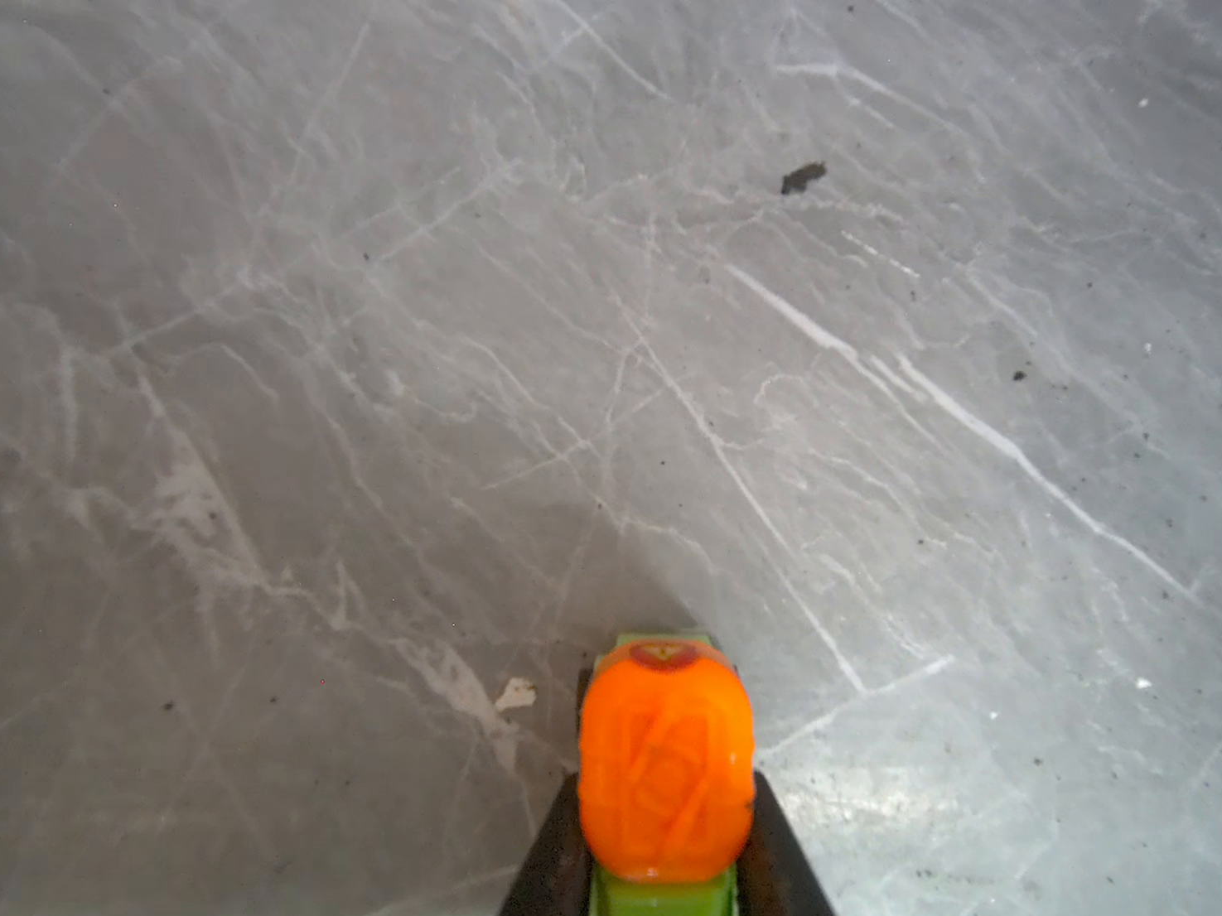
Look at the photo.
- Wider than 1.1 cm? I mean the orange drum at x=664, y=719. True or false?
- true
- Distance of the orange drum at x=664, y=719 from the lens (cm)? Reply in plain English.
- That's 7.7 cm.
